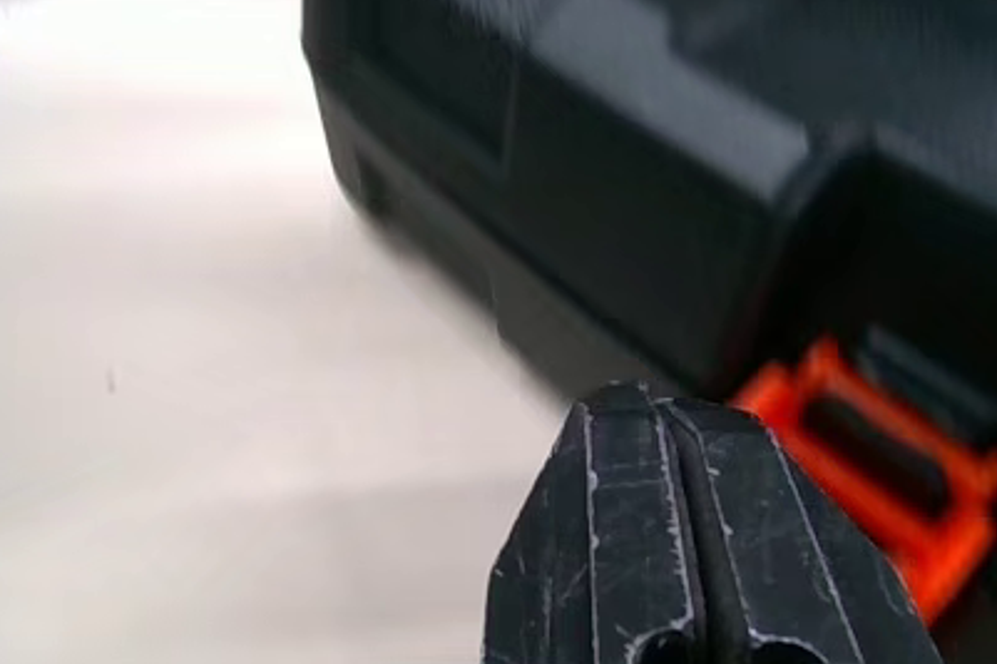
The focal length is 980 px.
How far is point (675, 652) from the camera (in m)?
0.06
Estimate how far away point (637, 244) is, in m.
0.12
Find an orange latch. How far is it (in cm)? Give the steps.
Location: (916, 486)
Opposite edges: (805, 358), (981, 557)
Span in the image = √((981 - 805)² + (557 - 358)²) = 266 px
Physical span ≈ 2.9 cm
Distance from the camera = focal length · physical span / span in the image = 980 · 2.9 / 266 = 10.7 cm
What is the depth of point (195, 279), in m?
0.16
